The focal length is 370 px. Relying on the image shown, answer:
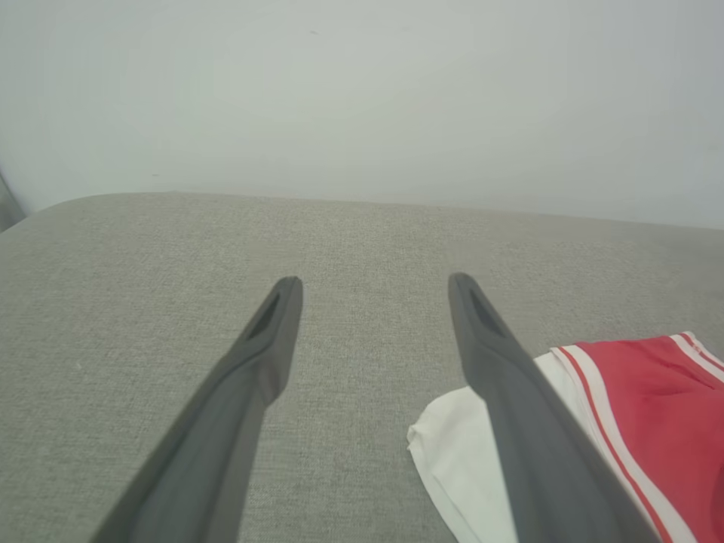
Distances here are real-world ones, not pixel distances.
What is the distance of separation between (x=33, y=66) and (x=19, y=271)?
0.415m

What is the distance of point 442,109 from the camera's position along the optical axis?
54.4 centimetres

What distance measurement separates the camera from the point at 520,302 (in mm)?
297

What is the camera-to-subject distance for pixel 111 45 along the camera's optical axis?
0.520 m

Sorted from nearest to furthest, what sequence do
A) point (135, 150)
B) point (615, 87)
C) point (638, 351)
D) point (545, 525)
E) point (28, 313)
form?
1. point (545, 525)
2. point (638, 351)
3. point (28, 313)
4. point (615, 87)
5. point (135, 150)

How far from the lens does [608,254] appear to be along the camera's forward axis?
366 millimetres

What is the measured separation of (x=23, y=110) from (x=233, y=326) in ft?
2.008

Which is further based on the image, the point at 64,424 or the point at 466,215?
the point at 466,215

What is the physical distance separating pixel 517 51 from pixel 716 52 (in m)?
0.302

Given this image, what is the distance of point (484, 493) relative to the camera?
7.35 inches

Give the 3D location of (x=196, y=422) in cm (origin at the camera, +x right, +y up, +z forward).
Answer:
(-2.8, -2.6, 6.6)

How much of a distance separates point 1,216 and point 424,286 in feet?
2.561

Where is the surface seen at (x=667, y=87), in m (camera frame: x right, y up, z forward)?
(0.460, 0.279, 0.504)

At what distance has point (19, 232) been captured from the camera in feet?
1.263

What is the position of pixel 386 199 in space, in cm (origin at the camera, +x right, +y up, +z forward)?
(4.2, 12.5, 63.5)

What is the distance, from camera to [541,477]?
54mm

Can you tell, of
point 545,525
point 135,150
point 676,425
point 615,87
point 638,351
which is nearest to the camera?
point 545,525

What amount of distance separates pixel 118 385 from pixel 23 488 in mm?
62

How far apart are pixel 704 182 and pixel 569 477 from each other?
31.69 inches

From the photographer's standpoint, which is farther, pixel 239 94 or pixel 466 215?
pixel 239 94

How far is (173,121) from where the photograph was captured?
22.95 inches

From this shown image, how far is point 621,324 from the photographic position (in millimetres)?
279

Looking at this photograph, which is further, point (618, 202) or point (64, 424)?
point (618, 202)
